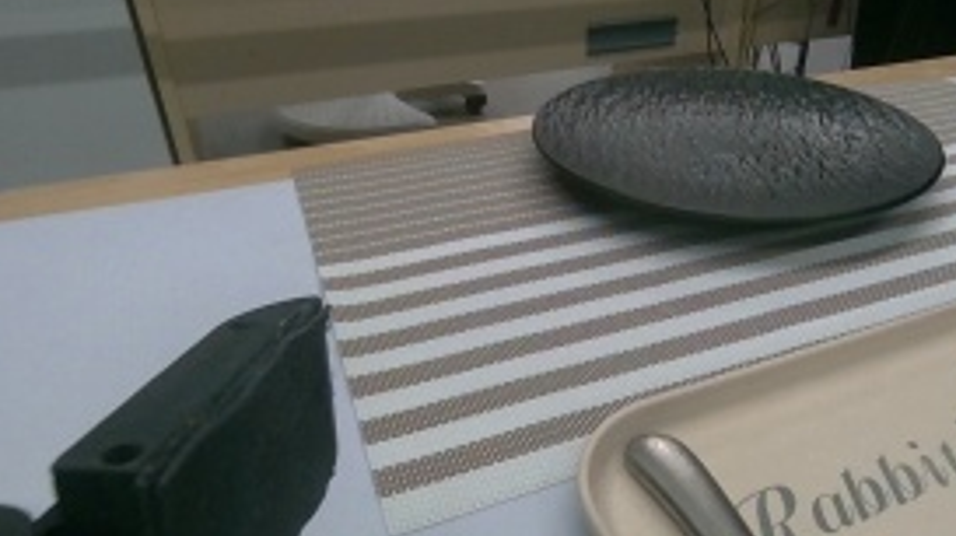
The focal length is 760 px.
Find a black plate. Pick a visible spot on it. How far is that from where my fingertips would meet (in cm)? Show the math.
Where the fingertips would meet: pixel (636, 335), depth: about 11.4 cm
Black plate: pixel (712, 141), depth: about 41.1 cm
Forward = object depth - fingertip depth = 41.1 - 11.4 = 29.7 cm
Right of the fingertips: about 6.6 cm
Down from the fingertips: about -8.5 cm
Straight-line distance = sqrt(forward^2 + right^2 + down^2) = sqrt(29.7^2 + 6.6^2 + (-8.5)^2) = 31.6 cm
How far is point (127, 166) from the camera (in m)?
1.279
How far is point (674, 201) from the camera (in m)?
0.331
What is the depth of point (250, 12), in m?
1.259
